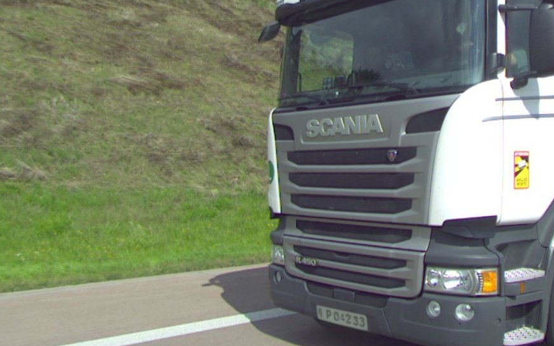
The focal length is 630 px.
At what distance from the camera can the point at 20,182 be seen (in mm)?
12860

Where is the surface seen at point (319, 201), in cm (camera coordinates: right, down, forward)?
(38, 25, 570)

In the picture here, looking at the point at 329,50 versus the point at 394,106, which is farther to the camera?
the point at 329,50

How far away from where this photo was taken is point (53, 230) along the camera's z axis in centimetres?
1192

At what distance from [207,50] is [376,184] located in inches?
732

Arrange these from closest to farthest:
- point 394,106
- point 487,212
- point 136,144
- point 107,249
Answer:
1. point 487,212
2. point 394,106
3. point 107,249
4. point 136,144

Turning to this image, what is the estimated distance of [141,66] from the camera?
1953 cm

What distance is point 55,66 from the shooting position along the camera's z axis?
17416 millimetres

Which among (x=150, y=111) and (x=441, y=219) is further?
(x=150, y=111)

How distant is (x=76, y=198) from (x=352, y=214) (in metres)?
9.04

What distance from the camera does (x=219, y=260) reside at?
975 cm

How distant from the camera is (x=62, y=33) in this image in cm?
1934

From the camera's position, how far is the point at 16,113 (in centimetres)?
1479

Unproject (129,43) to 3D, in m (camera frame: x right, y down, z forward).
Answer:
(-4.76, -4.05, 20.66)

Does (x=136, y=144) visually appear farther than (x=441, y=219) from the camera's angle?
Yes

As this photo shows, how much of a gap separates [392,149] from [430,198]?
1.68 ft

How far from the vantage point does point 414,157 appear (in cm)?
483

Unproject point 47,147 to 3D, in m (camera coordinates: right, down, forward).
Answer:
(-5.09, -0.54, 14.22)

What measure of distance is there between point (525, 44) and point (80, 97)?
542 inches

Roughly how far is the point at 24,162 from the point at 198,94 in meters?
6.99

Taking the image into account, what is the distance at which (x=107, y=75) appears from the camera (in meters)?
18.2

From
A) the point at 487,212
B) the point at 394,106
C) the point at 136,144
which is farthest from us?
the point at 136,144

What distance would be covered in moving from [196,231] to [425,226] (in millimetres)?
9078
